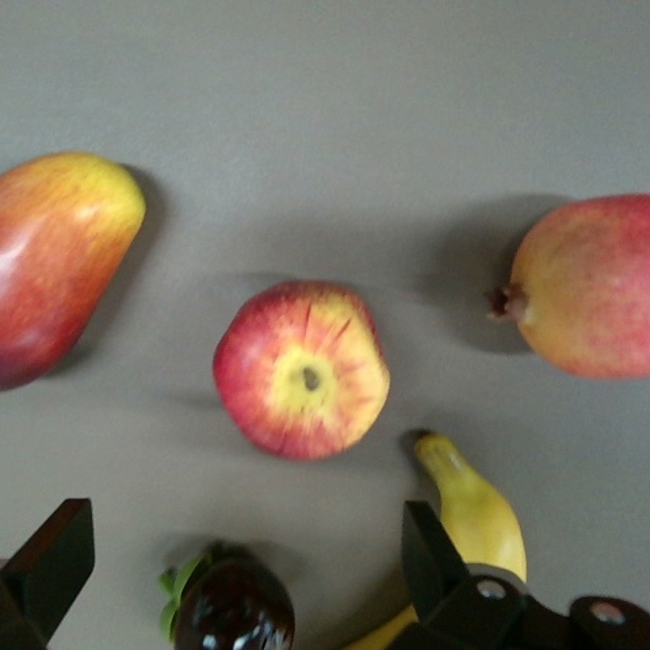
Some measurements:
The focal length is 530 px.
Query: Shift the hand to face the apple: how much over and up or down?
Result: 1.9cm right; 4.6cm up
Query: Compute the x-y correction (end-effector frame, no approach) needed to point the gripper at the dark fruit.
Result: 1.2cm left; 6.7cm down
Query: How far forward along the approach axis does the apple sit relative to the gripper's fingertips?
Result: About 3.5cm
Query: remaining TCP advance to the dark fruit?
Result: About 6.4cm
